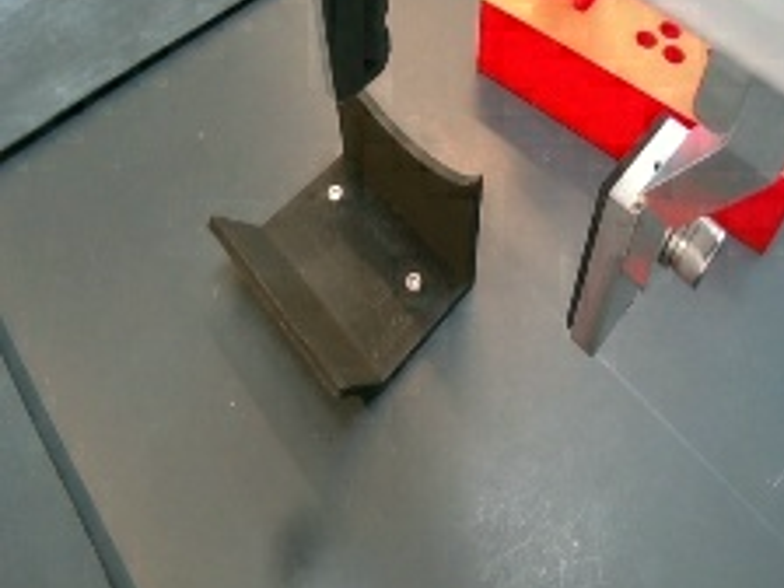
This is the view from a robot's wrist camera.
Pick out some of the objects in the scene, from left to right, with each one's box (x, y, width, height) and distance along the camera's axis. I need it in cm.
black plastic bracket: [210, 94, 273, 302], 34.4 cm
red wooden block: [480, 0, 210, 158], 39.3 cm

